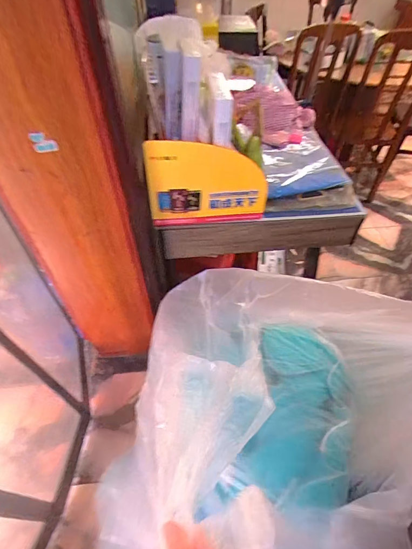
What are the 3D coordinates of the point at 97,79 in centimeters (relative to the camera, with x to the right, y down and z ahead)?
(-19.2, -34.5, 55.8)

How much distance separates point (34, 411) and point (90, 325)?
0.549 metres

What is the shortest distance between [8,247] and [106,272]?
41.6 centimetres

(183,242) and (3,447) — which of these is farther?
(3,447)

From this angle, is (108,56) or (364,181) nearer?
(108,56)

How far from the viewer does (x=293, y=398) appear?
1.978 ft

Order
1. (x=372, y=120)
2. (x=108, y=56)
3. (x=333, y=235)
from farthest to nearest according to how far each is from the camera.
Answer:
(x=372, y=120)
(x=333, y=235)
(x=108, y=56)

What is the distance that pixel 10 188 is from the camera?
2.584 feet

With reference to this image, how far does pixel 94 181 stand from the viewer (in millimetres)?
752

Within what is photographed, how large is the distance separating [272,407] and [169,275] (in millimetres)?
640

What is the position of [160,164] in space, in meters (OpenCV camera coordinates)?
(-0.105, -0.254, 0.731)

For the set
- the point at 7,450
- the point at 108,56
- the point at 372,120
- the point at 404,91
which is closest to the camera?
the point at 108,56

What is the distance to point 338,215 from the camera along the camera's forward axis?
2.976 feet

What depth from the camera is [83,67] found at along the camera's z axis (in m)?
0.563

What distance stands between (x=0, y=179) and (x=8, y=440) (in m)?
1.031

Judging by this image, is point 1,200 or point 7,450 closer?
point 1,200

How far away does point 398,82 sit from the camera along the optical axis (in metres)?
1.918

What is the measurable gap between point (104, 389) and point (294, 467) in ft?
3.039

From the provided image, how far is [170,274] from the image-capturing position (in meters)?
1.017

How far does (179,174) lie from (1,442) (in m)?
1.234

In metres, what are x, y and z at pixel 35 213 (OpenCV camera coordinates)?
(-0.455, -0.163, 0.846)

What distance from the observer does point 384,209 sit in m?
2.090

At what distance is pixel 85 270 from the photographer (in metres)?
1.005
